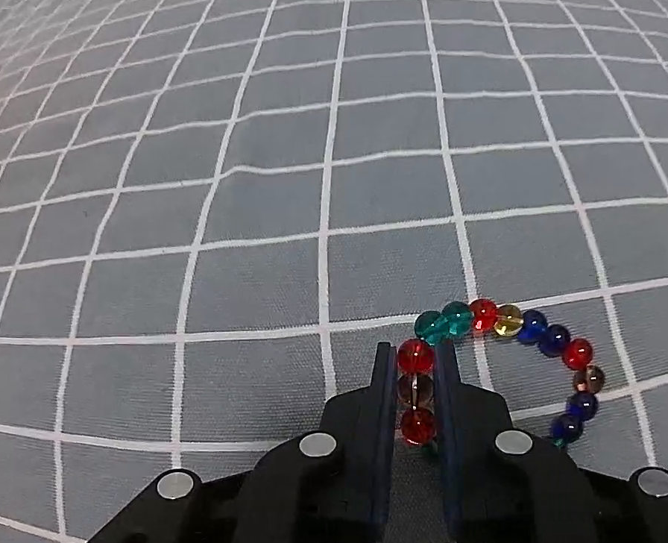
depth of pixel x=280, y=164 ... 7 inches
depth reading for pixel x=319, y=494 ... 3 inches
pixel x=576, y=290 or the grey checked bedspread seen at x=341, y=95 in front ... pixel x=576, y=290
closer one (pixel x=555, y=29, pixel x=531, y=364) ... pixel x=531, y=364
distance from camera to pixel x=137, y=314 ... 6 inches
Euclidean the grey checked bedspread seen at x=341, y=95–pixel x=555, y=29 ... 6 inches
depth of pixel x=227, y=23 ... 10 inches
